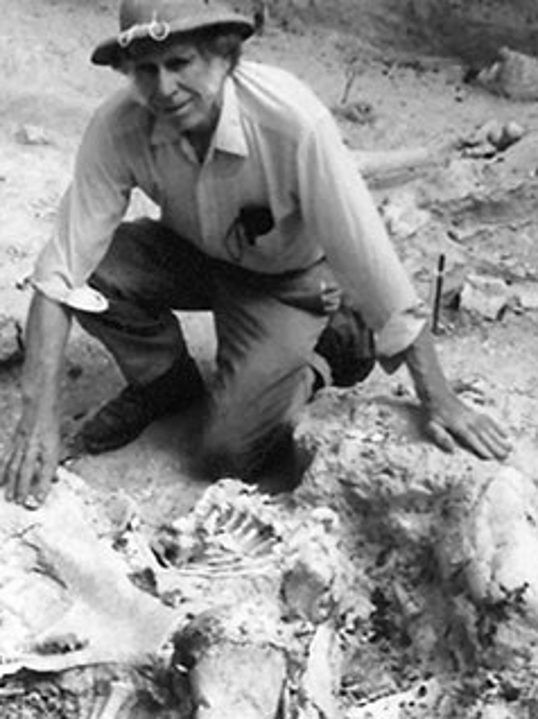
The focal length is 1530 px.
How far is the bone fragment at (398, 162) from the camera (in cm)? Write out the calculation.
Opposite edges: (355, 163), (445, 158)
Real size ≈ 32.6 cm
Size in pixels = √((445 − 355)² + (163 − 158)²) = 90 px
Depth = focal length × real size ÷ size in pixels = 1530 × 32.6 ÷ 90 = 554.2 cm
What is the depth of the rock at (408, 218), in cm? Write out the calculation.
Opposite edges: (391, 193), (414, 235)
Real size ≈ 16.2 cm
Size in pixels = √((414 − 391)² + (235 − 193)²) = 48 px
Depth = focal length × real size ÷ size in pixels = 1530 × 16.2 ÷ 48 = 516.4 cm
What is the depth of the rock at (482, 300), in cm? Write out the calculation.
Opposite edges: (458, 296), (514, 296)
Real size ≈ 17.5 cm
Size in pixels = 514 − 458 = 56 px
Depth = focal length × real size ÷ size in pixels = 1530 × 17.5 ÷ 56 = 478.1 cm
